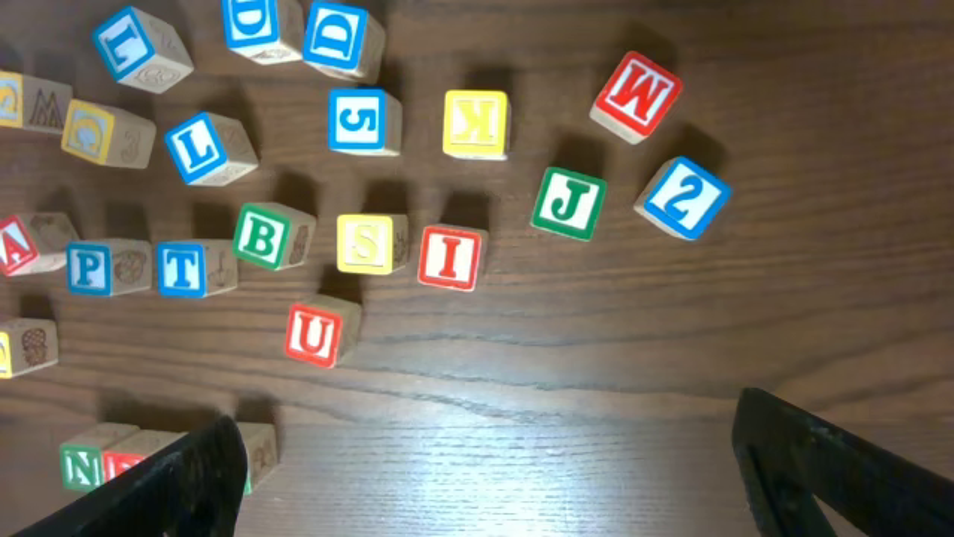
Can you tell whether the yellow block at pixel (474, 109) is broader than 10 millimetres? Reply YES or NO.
YES
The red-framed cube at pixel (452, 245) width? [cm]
3 centimetres
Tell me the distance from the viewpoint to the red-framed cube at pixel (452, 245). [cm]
24 centimetres
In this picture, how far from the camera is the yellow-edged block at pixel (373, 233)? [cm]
25 centimetres
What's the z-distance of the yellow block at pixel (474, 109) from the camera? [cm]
23 centimetres
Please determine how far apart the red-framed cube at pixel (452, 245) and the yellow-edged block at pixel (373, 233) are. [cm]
4 centimetres
